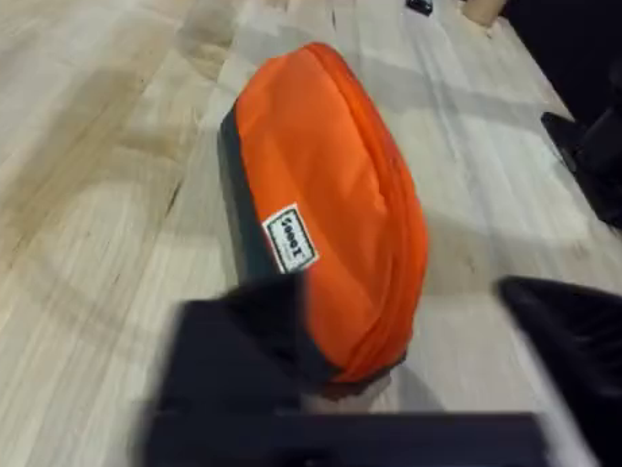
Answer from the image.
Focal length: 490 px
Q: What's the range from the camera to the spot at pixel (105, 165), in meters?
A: About 0.292 meters.
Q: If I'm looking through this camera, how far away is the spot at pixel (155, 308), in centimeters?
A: About 23.9 centimeters.
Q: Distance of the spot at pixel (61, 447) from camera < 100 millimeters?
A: No.
